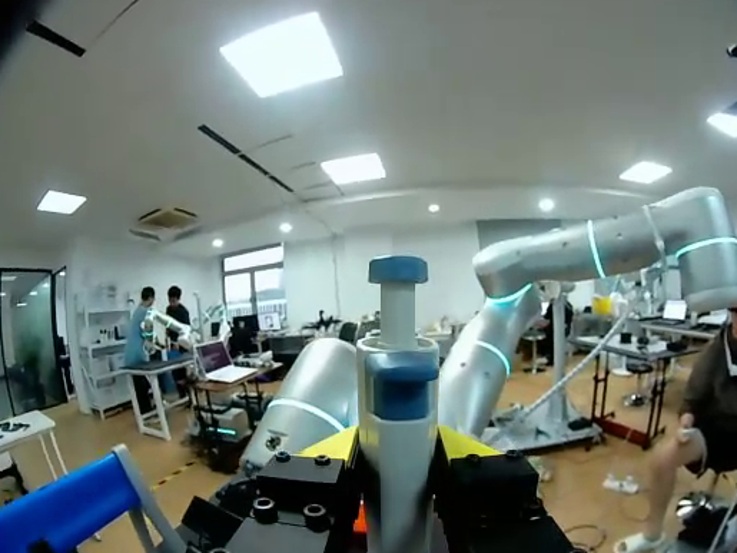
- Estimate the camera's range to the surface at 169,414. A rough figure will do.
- 294 cm.
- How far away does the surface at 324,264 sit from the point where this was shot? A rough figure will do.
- 563 cm.
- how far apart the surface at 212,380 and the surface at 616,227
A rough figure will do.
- 222 cm.
